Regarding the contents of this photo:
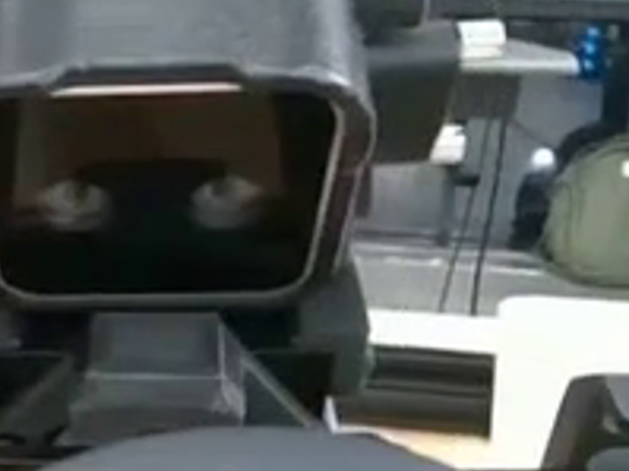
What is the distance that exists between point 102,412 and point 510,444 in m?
0.403

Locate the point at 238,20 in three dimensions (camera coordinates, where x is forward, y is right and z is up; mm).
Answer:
(122, -9, 25)

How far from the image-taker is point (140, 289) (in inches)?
5.75

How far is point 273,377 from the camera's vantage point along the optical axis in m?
0.149

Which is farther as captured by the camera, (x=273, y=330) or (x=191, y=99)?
(x=273, y=330)

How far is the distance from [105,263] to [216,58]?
3.8 centimetres

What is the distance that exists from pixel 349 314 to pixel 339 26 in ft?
0.151

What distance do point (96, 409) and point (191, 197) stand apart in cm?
3.3

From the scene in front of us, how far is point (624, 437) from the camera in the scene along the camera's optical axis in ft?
0.462

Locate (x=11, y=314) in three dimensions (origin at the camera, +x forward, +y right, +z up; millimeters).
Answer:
(143, -44, -11)

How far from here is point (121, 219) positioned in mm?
135

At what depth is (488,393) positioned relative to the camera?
613mm

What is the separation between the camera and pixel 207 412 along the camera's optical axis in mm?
141

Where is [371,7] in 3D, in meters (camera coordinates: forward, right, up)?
(0.132, 0.006, 0.028)

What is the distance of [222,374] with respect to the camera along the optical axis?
5.69 inches

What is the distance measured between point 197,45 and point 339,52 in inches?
0.64

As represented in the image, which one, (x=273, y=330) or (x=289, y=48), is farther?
(x=273, y=330)

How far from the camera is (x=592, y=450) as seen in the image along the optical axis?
0.468 feet

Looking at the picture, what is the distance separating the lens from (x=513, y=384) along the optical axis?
53.5 cm
